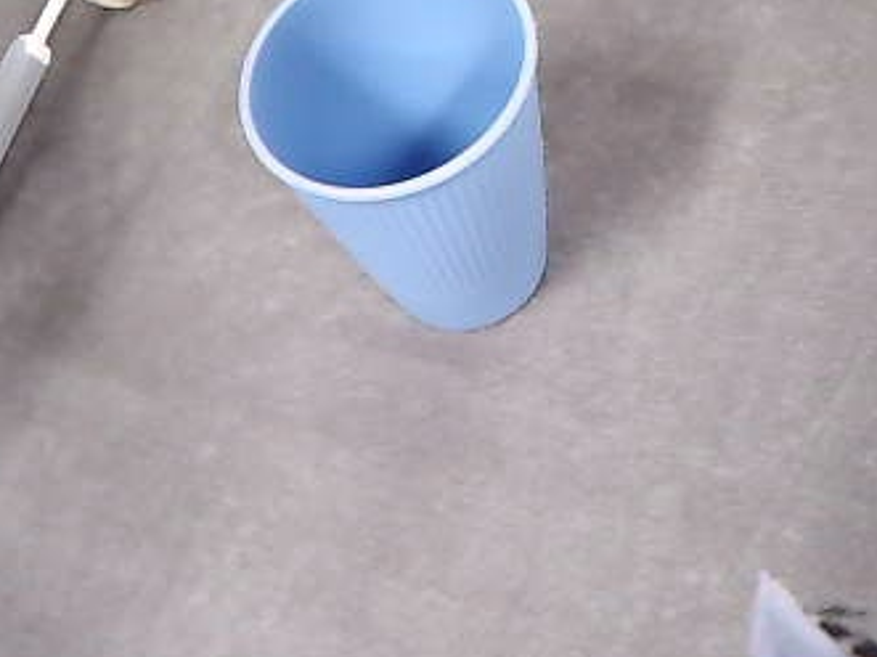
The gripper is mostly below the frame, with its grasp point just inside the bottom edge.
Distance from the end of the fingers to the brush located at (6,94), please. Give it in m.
0.402
